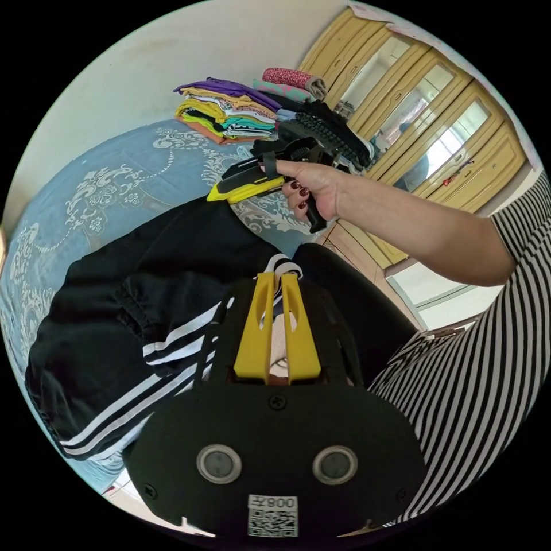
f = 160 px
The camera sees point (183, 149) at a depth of 47.9cm.
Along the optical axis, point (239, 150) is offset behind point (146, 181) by 13.1cm.
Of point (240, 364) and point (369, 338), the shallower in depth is point (240, 364).
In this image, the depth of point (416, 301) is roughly 162.0cm.
